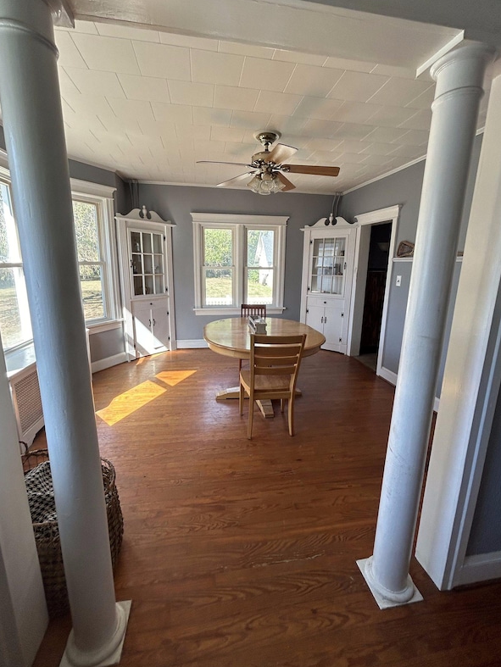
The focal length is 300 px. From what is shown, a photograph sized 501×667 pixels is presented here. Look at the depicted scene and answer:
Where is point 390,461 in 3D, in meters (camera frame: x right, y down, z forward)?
(0.59, 0.54, 1.25)

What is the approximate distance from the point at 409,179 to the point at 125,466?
4.01 meters

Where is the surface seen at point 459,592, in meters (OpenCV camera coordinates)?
(0.95, 1.18, 1.38)

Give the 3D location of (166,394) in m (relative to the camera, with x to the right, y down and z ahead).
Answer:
(-0.92, 0.66, 3.25)

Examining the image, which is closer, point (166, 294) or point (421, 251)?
point (421, 251)

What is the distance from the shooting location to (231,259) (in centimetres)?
480

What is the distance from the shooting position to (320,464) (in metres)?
2.20

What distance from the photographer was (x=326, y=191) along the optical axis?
15.3ft

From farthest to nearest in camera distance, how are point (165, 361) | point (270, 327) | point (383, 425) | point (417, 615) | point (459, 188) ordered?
point (165, 361) → point (270, 327) → point (383, 425) → point (417, 615) → point (459, 188)

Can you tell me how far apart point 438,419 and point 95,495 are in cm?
140

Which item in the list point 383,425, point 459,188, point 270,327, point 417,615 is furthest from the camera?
point 270,327

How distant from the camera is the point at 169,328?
4.75 metres

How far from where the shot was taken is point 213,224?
4565 millimetres

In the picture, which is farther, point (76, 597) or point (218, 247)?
point (218, 247)

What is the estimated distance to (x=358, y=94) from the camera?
6.45 feet

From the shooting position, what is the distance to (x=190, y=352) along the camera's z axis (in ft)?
15.6

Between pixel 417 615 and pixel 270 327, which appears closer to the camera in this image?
pixel 417 615

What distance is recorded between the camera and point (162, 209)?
173 inches

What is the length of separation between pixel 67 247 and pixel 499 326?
1475 millimetres

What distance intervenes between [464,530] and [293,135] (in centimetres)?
300

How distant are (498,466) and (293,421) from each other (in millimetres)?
1566

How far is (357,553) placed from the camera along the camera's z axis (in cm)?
155

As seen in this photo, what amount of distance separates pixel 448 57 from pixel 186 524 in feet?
7.66
